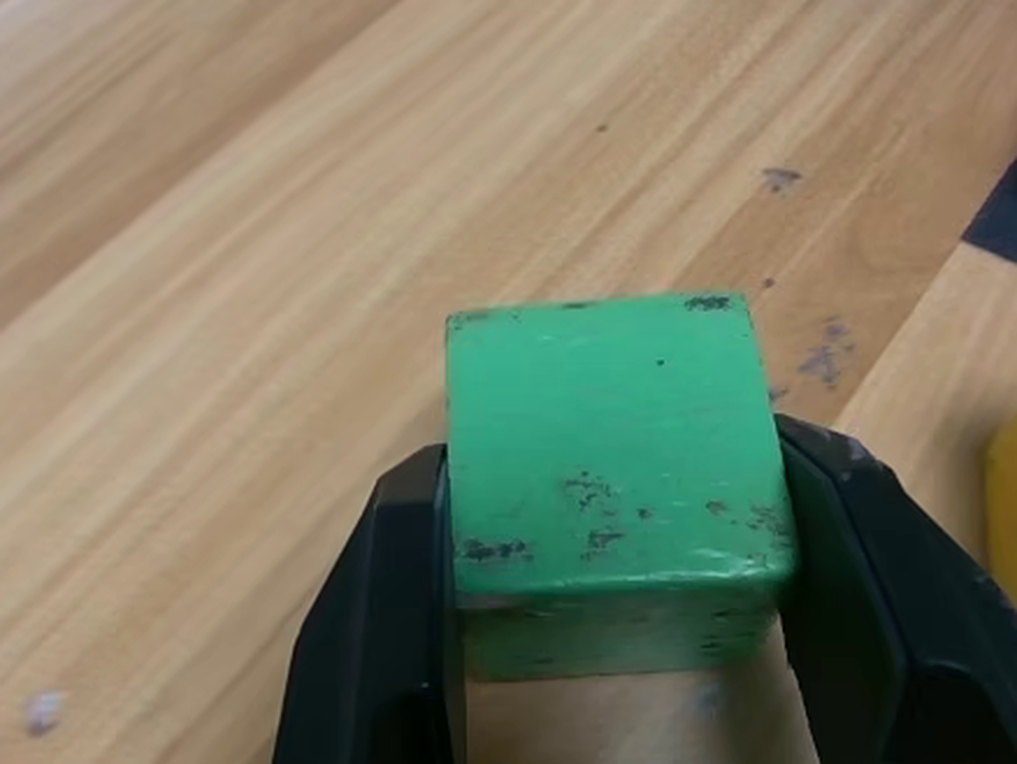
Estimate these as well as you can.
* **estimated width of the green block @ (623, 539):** 40 mm
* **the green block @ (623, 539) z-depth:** 107 mm
